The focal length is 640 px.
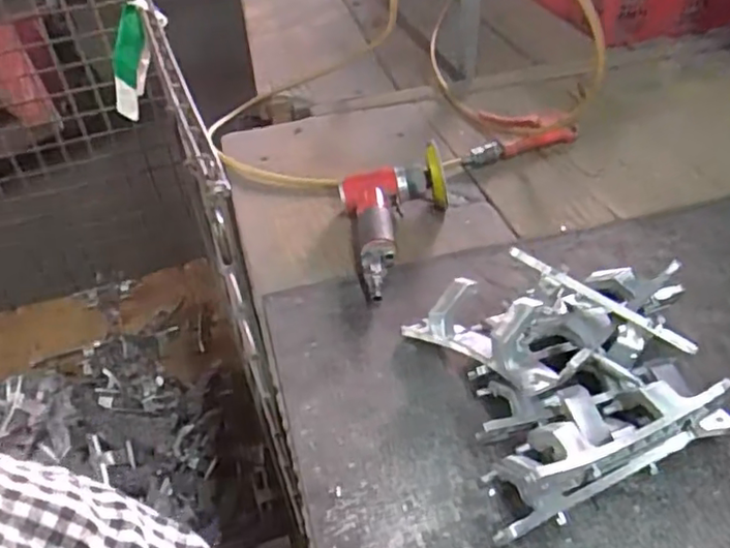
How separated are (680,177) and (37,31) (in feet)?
3.68

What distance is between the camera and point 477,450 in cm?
46.0

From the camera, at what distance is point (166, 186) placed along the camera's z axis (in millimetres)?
1426

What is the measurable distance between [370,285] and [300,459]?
176mm

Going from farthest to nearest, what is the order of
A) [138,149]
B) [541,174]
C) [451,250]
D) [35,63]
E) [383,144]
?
[138,149], [35,63], [383,144], [541,174], [451,250]

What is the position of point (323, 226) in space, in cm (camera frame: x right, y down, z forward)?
(-4.5, -5.0, 69.2)

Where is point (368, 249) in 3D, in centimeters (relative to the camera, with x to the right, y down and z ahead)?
(0.3, -2.3, 61.0)

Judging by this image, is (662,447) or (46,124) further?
(46,124)

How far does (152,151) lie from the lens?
53.90 inches

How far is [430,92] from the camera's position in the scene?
0.91 metres

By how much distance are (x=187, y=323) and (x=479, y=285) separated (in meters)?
0.96

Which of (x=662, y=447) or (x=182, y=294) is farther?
(x=182, y=294)

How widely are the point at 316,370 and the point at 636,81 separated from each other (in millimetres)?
644

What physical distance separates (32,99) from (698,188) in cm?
118.6

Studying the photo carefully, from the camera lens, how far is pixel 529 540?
16.05 inches

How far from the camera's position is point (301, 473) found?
1.527 ft

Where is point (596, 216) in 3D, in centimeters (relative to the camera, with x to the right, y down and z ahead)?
(24.7, -6.1, 69.0)

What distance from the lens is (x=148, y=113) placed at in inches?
51.67

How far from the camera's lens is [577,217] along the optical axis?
2.259 feet

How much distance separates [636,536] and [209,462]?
748mm

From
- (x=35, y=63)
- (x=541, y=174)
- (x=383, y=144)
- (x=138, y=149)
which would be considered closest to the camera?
(x=541, y=174)

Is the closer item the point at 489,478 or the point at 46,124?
the point at 489,478

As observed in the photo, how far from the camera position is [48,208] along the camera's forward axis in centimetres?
139.0
